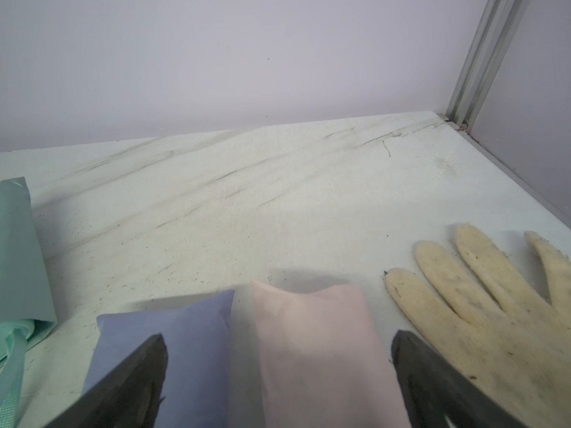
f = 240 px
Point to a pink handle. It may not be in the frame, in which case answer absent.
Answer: absent
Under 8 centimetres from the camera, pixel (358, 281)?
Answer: no
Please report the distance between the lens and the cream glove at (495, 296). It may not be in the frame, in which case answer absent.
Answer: 17 centimetres
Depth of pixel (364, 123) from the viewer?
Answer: 37 centimetres
